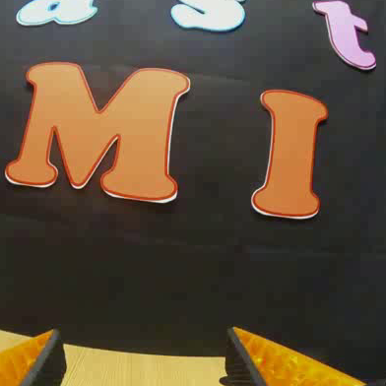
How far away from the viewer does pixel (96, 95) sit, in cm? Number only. 56.1
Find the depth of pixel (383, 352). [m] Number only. 0.585
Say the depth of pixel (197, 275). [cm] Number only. 55.9
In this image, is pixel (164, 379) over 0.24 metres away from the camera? yes
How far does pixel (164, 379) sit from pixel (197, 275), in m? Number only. 0.235
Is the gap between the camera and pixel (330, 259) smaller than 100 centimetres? yes
